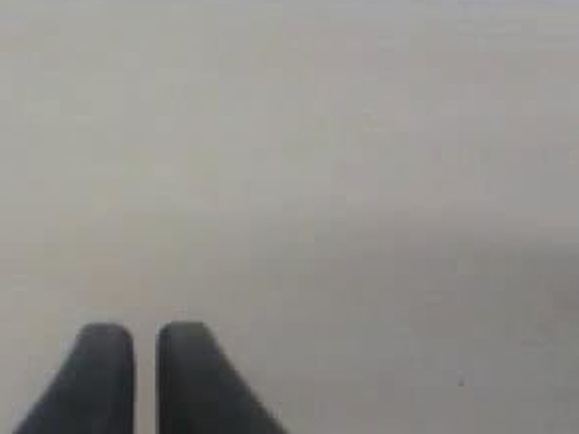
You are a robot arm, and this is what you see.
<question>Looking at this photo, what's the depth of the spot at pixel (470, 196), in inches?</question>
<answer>19.4</answer>
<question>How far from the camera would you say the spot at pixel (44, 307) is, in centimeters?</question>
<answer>39.2</answer>
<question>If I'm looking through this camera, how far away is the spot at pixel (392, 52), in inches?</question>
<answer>24.5</answer>
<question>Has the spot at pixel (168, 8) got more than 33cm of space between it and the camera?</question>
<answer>yep</answer>
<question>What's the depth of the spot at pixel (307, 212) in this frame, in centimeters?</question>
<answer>46.6</answer>
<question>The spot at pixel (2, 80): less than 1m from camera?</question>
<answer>yep</answer>
